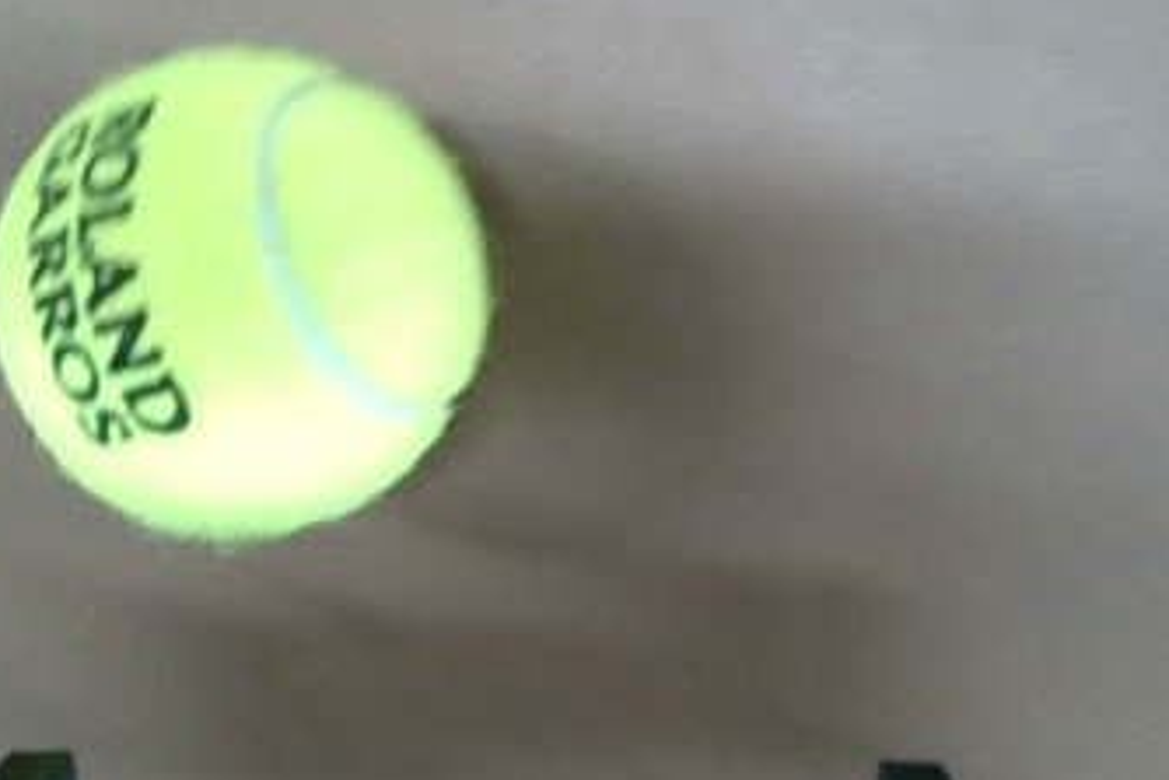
Jaw opening for the tennis ball at column 239, row 299 in inches? 2.5
What's the range from the camera to the tennis ball at column 239, row 299 in inches? 6.3
